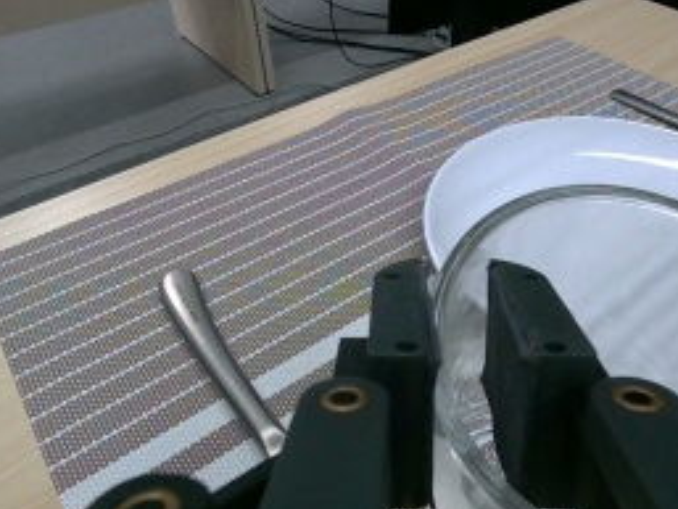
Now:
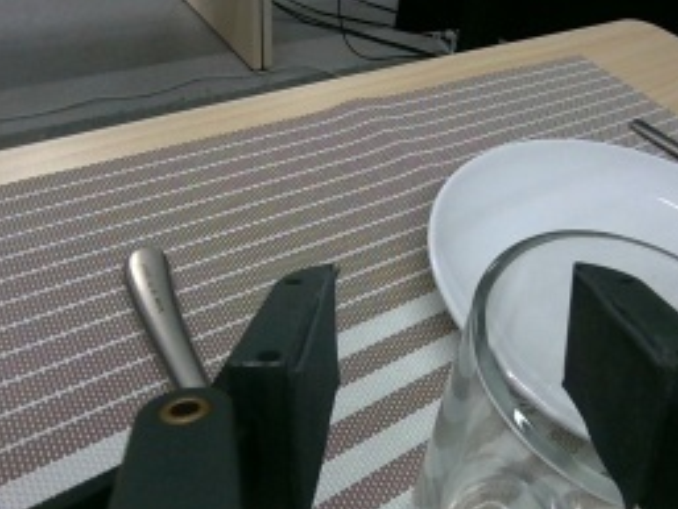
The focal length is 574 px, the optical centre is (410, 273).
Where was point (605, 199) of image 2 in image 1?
[589, 168]
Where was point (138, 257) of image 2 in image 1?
[171, 278]
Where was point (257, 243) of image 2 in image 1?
[273, 253]
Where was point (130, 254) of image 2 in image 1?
[163, 277]
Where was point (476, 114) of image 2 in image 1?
[462, 107]
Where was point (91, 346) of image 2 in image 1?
[140, 359]
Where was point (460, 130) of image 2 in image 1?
[448, 124]
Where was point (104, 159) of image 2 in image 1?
[130, 197]
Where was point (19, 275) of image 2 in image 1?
[72, 307]
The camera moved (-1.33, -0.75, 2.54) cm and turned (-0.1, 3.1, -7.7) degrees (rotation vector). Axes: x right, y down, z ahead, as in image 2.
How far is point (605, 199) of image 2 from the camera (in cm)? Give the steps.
In image 1: (589, 168)
Lens distortion: small
With the camera's turn undone = (589, 168) rotated by (0.1, -3.1, 7.7) degrees = (568, 191)
Disparity in x = 568 − 605 = -37 px
Pixels from centre = 568 − 410 = 158 px
Depth = (focal length × move right − pixels from centre × move ahead) / disparity = (574 × (-1.33) − 158 × 2.54) / (-37) = (-763.42 − 401.32) / (-37) = -1164.74 / (-37) = 31.5 cm
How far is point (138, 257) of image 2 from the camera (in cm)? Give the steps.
In image 1: (171, 278)
Lens distortion: small
With the camera's turn undone = (171, 278) rotated by (0.1, -3.1, 7.7) degrees = (135, 242)
Disparity in y = 242 − 257 = -15 px
Pixels from centre = 242 − 273 = -31 px
Depth = (focal length × move down − pixels from centre × move ahead) / disparity = (574 × (-0.75) − (-31) × 2.54) / (-15) = (-430.5 − (-78.74)) / (-15) = -351.76 / (-15) = 23.5 cm
